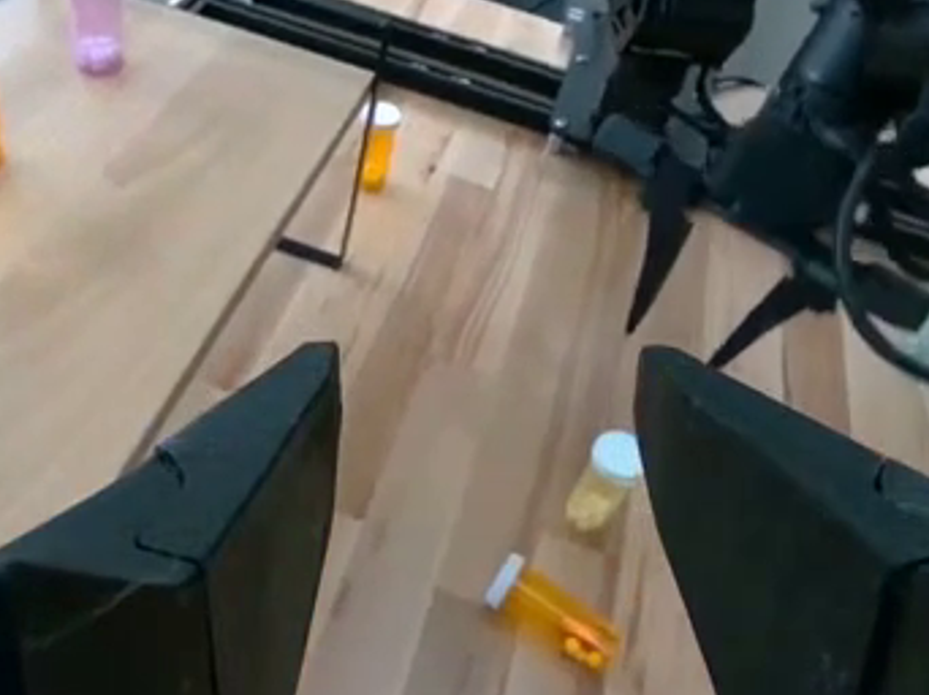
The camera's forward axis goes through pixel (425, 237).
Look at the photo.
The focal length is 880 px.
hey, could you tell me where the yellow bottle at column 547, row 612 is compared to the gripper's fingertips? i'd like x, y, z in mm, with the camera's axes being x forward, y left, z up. 306, -48, -160
